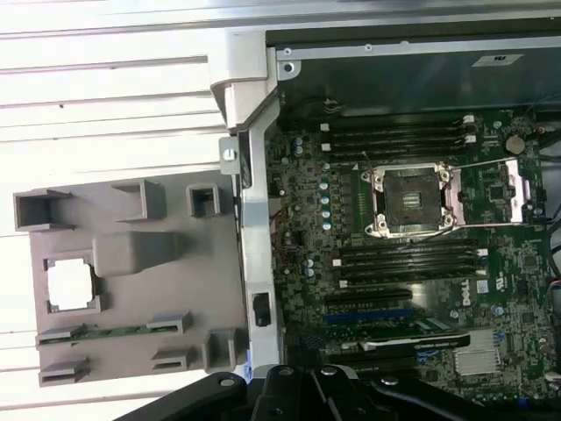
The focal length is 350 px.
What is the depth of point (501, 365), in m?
0.356
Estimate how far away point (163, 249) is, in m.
0.316
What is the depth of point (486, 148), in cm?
36.6
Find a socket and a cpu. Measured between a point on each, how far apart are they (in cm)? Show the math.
Socket: at (412, 202), depth ~ 35.8 cm
Cpu: at (71, 286), depth ~ 34.7 cm
Difference in the image plane ~ 35.7 cm
Depth difference = 35.8 - 34.7 = 1.1 cm
Straight-line distance = sqrt(difference in the image plane**2 + depth difference**2) = sqrt(35.7**2 + 1.1**2) = 35.7 cm
